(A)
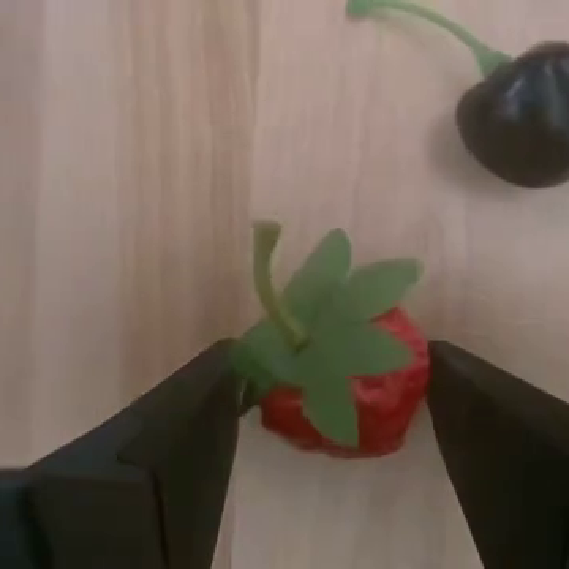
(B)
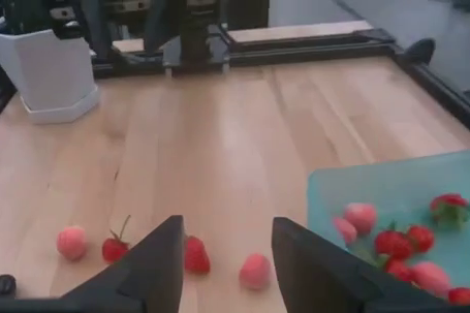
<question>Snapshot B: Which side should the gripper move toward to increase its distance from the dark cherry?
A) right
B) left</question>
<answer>A</answer>
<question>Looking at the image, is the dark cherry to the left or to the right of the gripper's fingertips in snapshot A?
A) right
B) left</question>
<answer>A</answer>
